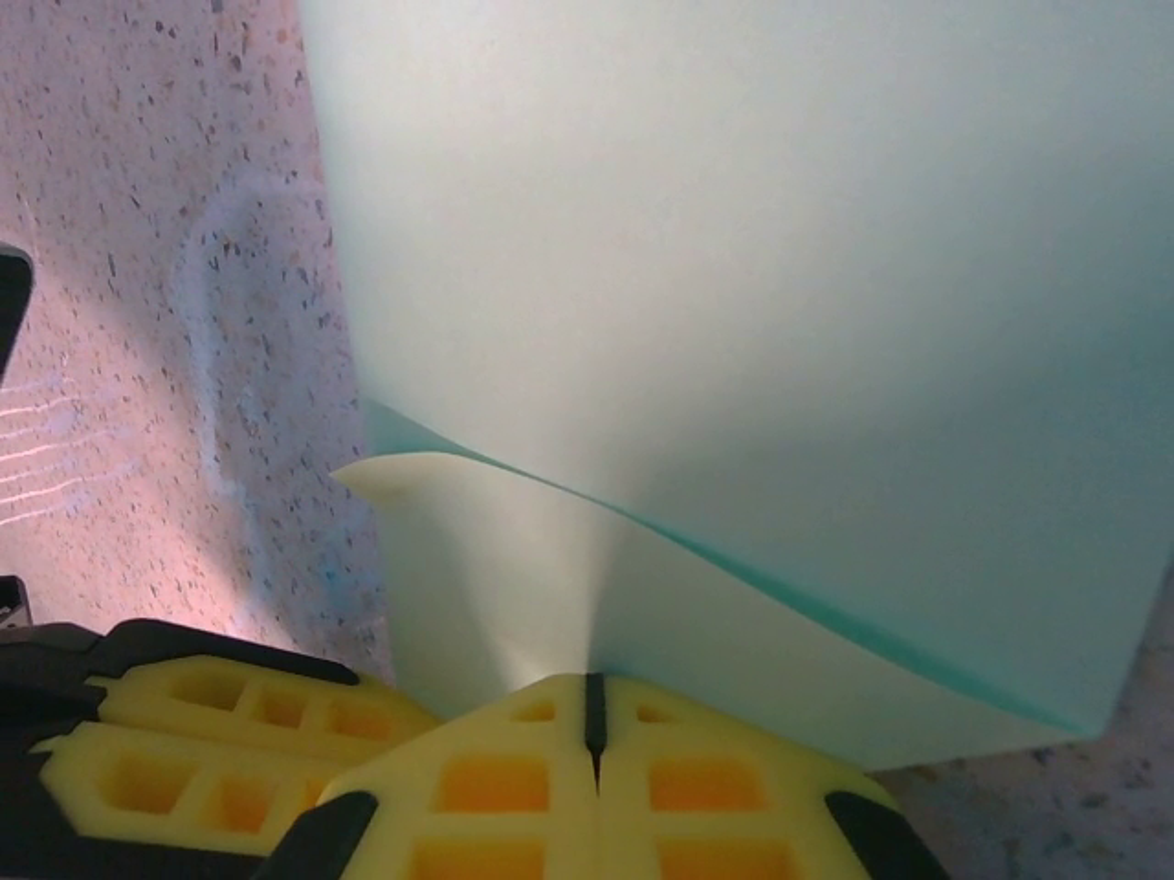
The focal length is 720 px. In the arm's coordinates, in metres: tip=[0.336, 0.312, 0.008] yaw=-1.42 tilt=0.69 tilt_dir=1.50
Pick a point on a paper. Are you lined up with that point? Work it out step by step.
Paper: pixel (771, 275)
Going straight down, the gripper lands at: (608, 707)
Gap right in the image ≈ 0.020 m
Gap up in the image ≈ 0.057 m
Image right, in the arm's axes = (cos(yaw), sin(yaw)) = (cos(-1.42), sin(-1.42)) = (0.150, -0.989)
Image up, in the arm's axes = (-sin(yaw), cos(yaw)) = (0.989, 0.150)
Move = gap right × image right + gap up × image up = 0.020 × (0.150, -0.989) + 0.057 × (0.989, 0.150) = (0.059, -0.011) m
Goal = tip + move = (0.336, 0.312) + (0.059, -0.011) = (0.395, 0.301) m
Length of the move = √(0.059² + (-0.011)²) = 0.060 m
Lined up (within 0.02 m)? 0.060 ≥ 0.02, so no
